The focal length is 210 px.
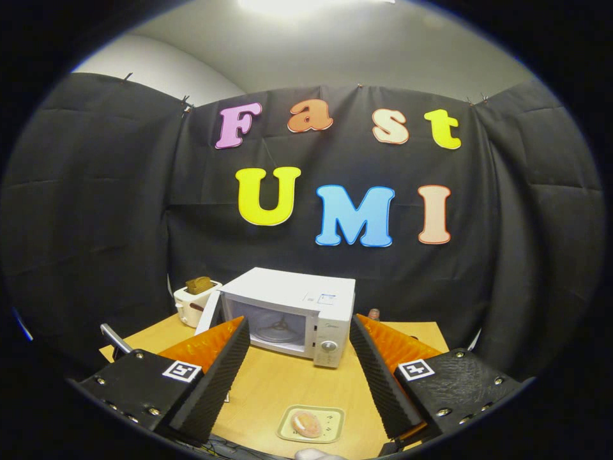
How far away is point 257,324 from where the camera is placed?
60.4 cm

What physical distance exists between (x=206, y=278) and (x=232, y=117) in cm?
98.4

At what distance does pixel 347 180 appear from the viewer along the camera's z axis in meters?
0.884

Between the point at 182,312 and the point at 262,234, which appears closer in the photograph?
the point at 182,312

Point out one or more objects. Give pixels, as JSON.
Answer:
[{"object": "microwave", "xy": [288, 314]}]

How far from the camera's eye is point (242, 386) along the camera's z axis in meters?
0.381

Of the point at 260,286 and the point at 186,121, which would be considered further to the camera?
the point at 186,121

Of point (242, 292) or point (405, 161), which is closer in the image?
point (242, 292)

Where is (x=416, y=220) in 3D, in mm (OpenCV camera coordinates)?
(490, -52, 819)

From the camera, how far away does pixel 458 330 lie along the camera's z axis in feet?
2.343

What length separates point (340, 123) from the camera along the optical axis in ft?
2.860

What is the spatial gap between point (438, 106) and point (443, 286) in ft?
3.485

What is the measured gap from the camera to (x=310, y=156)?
35.81 inches

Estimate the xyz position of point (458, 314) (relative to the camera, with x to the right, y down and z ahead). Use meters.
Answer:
(0.758, 0.466, 0.727)

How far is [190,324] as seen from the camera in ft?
2.019

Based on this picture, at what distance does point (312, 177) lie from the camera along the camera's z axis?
2.998 feet

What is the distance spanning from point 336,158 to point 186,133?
90.9 cm

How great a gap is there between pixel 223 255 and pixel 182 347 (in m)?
1.011
